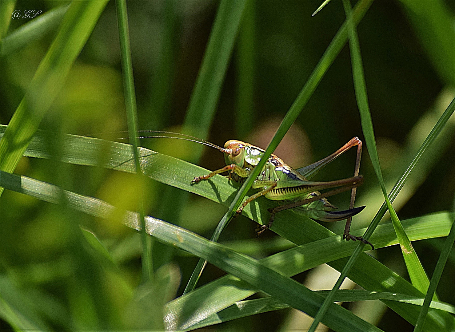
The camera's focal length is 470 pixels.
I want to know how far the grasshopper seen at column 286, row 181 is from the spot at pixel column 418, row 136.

3.1 cm

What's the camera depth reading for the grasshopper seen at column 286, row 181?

6.5 cm

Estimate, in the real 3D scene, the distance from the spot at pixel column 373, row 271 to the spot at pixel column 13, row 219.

4.4 cm

